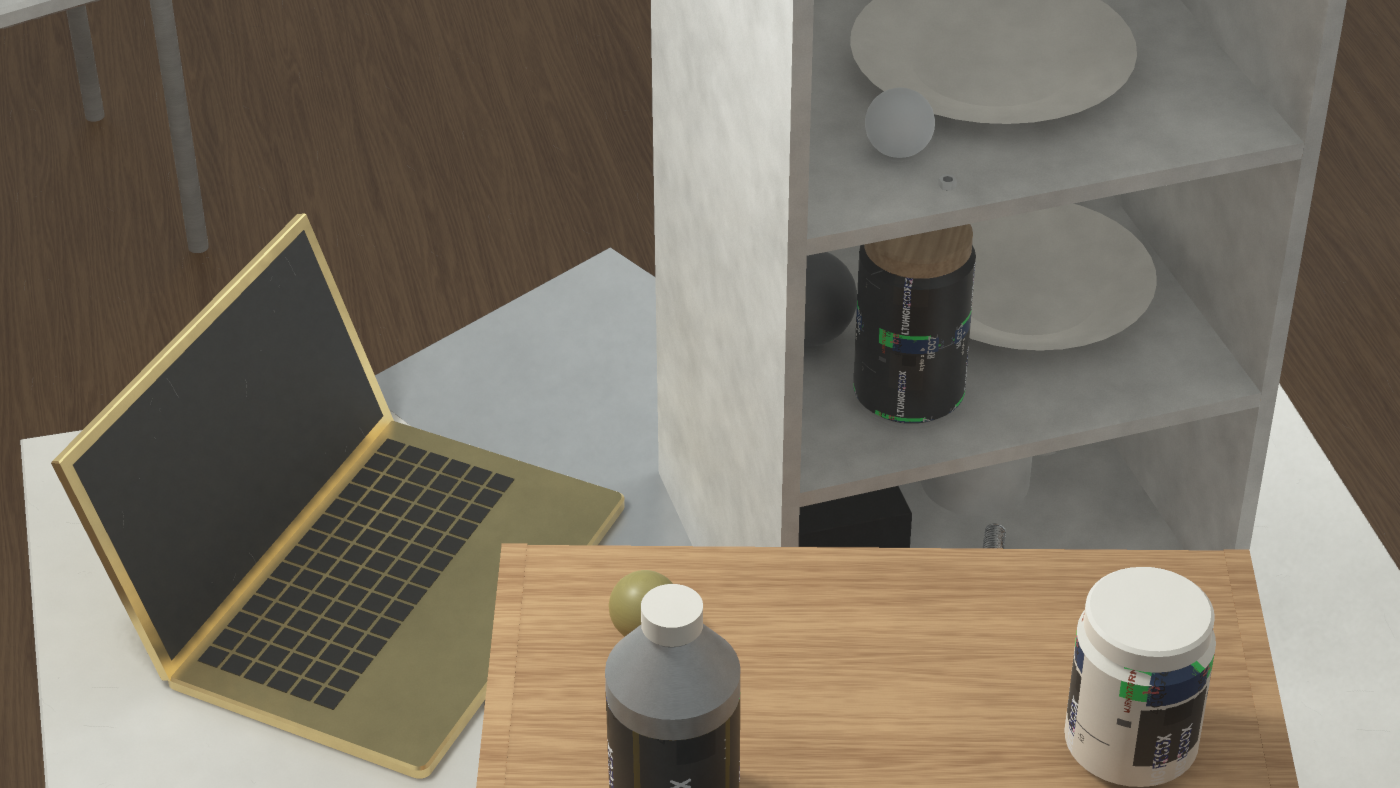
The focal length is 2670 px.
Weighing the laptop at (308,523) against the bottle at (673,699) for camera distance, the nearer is the bottle.
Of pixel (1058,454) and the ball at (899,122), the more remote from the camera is pixel (1058,454).
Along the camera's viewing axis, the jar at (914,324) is 6 feet out.
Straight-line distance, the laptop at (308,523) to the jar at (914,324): 2 feet.
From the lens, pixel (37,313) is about 12 feet away.
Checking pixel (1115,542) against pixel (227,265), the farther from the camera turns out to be pixel (227,265).
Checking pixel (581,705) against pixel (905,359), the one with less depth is pixel (581,705).
